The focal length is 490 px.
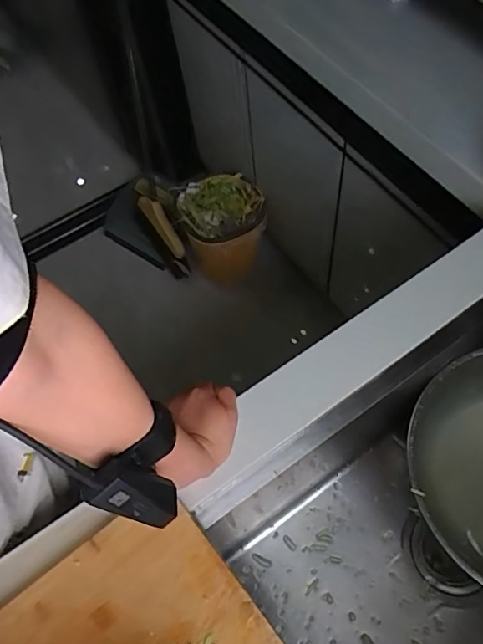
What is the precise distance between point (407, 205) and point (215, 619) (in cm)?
71.3

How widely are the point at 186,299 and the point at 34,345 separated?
129.9cm

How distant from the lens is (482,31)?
0.708 m

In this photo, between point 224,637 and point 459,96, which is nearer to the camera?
point 224,637

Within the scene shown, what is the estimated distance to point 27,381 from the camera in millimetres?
267

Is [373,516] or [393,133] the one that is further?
[393,133]

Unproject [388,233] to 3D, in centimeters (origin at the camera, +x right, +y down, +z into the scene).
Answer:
(29.5, -17.1, 96.8)

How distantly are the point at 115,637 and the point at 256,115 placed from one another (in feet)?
3.562

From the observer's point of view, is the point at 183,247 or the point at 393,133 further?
the point at 183,247

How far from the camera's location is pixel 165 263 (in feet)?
5.172

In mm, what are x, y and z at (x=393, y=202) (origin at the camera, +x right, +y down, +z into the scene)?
(279, -213, 889)

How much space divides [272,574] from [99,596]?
0.261 m

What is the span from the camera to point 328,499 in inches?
25.08

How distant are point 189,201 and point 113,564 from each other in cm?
106.1

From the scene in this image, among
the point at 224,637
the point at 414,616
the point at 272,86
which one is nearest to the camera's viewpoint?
the point at 224,637

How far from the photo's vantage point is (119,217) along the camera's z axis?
166.5cm

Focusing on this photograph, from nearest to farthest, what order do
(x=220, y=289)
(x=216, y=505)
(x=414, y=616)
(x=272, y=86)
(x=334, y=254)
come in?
(x=216, y=505) < (x=414, y=616) < (x=272, y=86) < (x=334, y=254) < (x=220, y=289)

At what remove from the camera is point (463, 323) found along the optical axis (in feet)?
1.792

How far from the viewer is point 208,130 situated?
1.415 metres

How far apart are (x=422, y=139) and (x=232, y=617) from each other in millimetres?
651

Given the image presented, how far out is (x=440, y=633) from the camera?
0.551 meters

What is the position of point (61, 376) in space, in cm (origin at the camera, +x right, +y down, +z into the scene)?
(-10.1, 3.3, 28.5)

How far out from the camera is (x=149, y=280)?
1616mm
